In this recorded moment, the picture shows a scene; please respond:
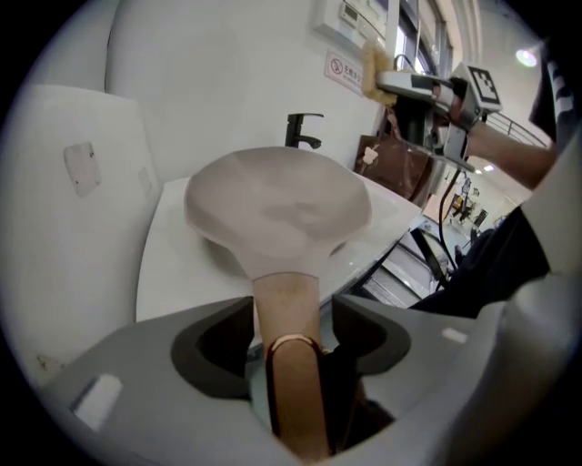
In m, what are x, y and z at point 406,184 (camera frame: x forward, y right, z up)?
(0.489, 0.511, 0.214)

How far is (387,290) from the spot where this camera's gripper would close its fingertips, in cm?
85.6

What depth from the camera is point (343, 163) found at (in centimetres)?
63.1

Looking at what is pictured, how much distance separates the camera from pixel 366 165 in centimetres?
59.5

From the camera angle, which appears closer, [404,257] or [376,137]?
[376,137]

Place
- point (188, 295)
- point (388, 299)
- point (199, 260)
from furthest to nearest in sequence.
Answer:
point (388, 299) → point (199, 260) → point (188, 295)

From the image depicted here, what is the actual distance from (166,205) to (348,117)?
28.54 inches

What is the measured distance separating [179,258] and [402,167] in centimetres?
79.0

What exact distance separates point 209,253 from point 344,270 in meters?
0.178

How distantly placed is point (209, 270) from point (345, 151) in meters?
0.717

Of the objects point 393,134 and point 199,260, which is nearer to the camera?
point 199,260

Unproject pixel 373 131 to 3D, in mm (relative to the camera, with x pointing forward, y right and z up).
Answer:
(571, 431, 536)

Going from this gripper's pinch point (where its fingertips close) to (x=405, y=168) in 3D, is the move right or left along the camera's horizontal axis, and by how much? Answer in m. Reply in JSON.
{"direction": "right", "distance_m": 0.491}

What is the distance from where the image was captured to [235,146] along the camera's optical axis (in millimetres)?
357

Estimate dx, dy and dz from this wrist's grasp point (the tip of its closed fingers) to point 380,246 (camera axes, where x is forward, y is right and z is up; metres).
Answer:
(0.103, 0.145, 0.030)

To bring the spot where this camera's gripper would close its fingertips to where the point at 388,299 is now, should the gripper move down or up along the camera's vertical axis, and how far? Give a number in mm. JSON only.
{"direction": "down", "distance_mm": 337}

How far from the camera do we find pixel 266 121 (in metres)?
0.354

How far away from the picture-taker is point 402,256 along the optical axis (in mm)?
810

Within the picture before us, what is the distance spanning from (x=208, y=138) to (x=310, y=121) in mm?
351

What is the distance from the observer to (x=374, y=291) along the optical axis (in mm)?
703

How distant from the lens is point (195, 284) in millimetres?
129

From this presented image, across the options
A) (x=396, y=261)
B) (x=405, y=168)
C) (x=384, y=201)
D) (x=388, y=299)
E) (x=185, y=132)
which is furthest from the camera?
(x=396, y=261)

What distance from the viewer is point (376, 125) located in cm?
55.1

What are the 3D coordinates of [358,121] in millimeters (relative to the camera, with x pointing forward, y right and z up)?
(512, 317, 528)

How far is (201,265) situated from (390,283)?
948 millimetres

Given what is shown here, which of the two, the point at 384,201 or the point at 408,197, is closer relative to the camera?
the point at 384,201

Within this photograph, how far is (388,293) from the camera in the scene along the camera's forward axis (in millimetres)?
674
